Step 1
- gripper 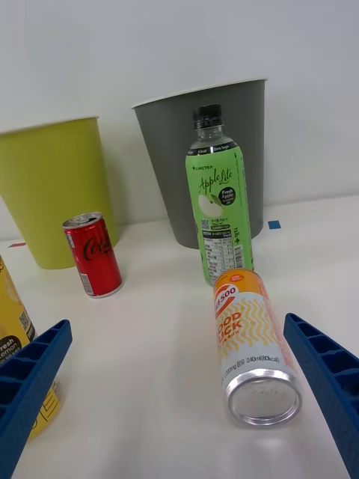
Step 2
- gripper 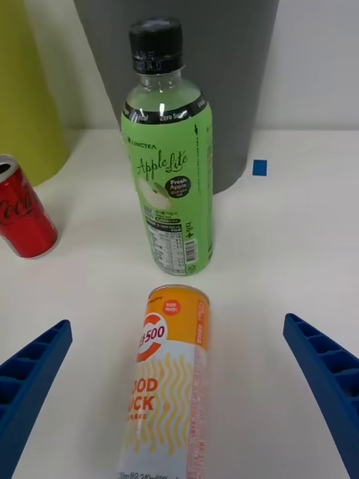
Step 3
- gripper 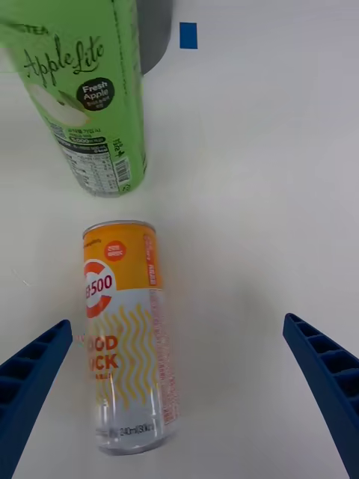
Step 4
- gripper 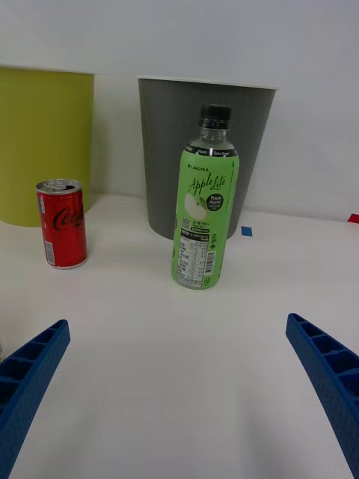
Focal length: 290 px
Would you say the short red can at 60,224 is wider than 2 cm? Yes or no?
yes
